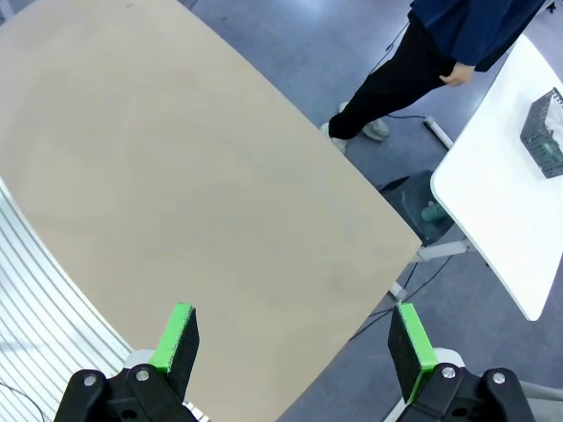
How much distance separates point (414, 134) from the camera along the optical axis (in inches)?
78.08

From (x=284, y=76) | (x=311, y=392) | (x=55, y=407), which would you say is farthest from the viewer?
(x=284, y=76)

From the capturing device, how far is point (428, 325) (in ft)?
5.618

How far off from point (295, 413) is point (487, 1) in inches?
68.98

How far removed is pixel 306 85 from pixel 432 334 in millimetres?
1555

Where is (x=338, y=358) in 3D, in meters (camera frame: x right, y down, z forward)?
(0.276, 0.708, 1.548)

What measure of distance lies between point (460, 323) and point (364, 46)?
1828mm

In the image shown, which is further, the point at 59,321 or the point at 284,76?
the point at 284,76

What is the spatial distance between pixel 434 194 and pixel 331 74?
1320mm

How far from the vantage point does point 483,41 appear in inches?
29.74

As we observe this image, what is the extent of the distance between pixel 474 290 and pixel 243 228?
69.67 inches

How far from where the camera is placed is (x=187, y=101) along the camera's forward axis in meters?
0.704

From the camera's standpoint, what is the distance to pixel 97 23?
69.3 cm

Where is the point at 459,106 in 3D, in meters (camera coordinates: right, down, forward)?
(1.253, -0.749, 2.156)

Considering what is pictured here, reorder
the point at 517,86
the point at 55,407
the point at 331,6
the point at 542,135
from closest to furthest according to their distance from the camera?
the point at 55,407 → the point at 542,135 → the point at 517,86 → the point at 331,6

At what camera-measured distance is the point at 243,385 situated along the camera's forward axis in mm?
602

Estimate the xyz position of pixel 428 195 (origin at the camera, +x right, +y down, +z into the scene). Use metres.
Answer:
(0.621, -0.070, 1.375)

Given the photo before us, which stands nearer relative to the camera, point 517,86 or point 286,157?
point 286,157

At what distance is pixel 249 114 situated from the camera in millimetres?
734

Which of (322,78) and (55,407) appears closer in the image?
(55,407)

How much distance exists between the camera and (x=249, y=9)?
1.899 meters

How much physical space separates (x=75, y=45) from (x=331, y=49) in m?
1.641

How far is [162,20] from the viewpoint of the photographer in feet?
2.418
